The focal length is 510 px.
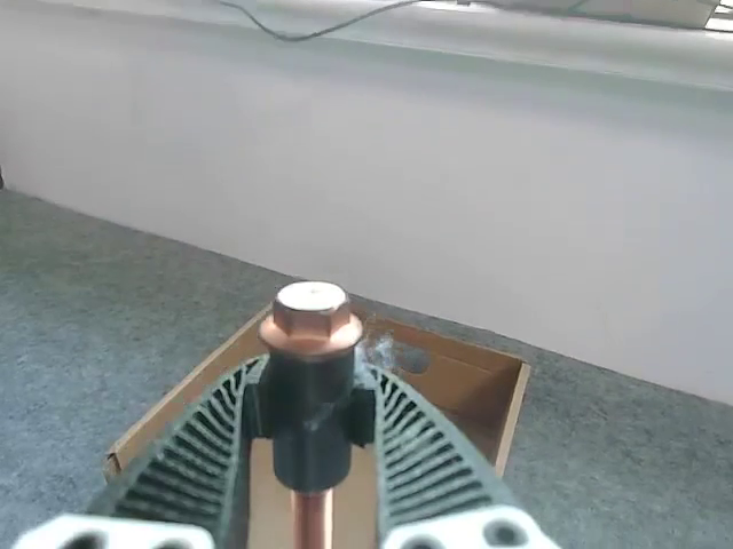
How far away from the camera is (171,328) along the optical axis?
0.486 meters

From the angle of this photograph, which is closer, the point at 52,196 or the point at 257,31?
the point at 257,31

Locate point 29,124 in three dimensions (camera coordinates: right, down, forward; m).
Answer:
(-0.421, -0.184, 0.629)

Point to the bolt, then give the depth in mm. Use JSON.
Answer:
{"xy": [309, 320], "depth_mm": 102}

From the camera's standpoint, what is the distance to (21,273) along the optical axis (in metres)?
0.551

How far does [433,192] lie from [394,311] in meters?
0.130

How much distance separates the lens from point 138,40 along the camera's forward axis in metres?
0.500

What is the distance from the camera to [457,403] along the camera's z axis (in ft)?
1.275

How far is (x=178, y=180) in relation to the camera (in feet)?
1.849

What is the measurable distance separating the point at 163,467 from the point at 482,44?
0.309 metres

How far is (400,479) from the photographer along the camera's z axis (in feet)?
0.286

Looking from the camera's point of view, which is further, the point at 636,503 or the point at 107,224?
the point at 107,224

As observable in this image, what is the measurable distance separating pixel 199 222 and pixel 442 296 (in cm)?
28.8

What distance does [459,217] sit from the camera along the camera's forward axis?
43.7 centimetres

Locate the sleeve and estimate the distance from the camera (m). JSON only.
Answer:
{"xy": [307, 447], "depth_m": 0.110}

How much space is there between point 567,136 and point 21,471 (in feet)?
1.427

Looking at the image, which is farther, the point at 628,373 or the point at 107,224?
the point at 107,224

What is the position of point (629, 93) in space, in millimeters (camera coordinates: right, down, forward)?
(167, -120, 342)

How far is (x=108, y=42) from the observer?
51.9cm
